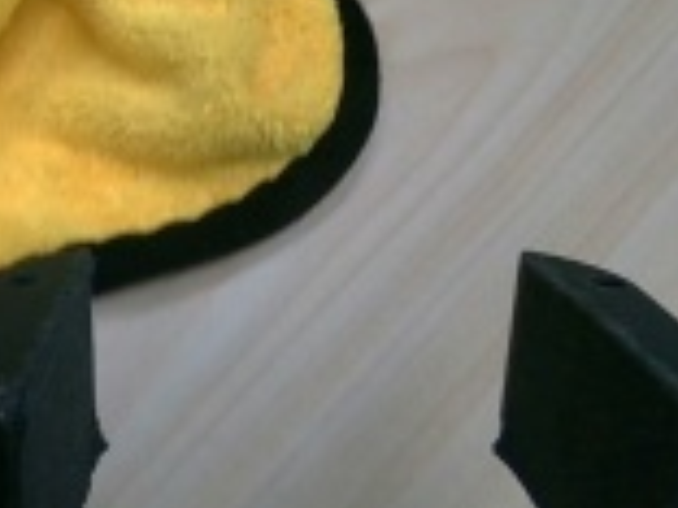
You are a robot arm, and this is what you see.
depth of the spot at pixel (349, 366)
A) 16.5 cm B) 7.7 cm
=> A
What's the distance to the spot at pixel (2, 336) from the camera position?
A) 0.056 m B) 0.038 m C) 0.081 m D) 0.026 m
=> C
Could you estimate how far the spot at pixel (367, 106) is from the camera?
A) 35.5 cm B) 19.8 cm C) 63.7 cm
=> B
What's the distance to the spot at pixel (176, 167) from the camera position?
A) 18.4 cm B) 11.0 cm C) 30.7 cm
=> A
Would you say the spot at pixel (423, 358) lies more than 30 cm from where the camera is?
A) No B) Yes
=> A
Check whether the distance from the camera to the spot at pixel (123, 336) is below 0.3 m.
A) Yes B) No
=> A
